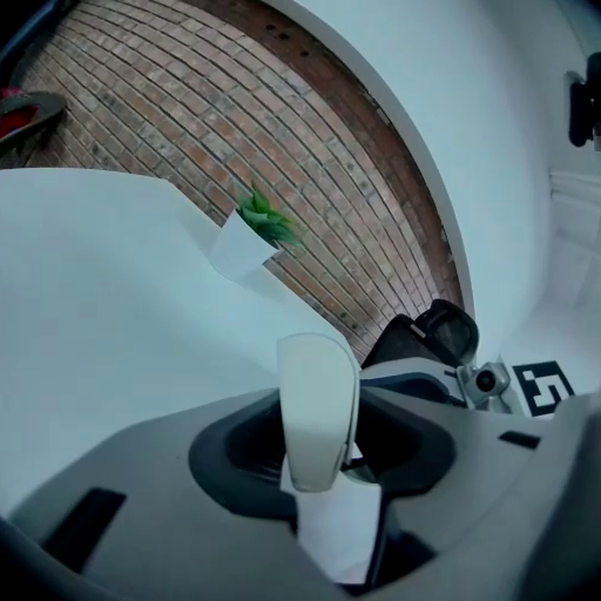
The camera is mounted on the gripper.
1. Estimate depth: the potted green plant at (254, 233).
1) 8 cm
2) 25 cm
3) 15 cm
2)
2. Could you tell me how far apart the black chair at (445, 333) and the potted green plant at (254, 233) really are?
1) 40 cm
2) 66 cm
2)
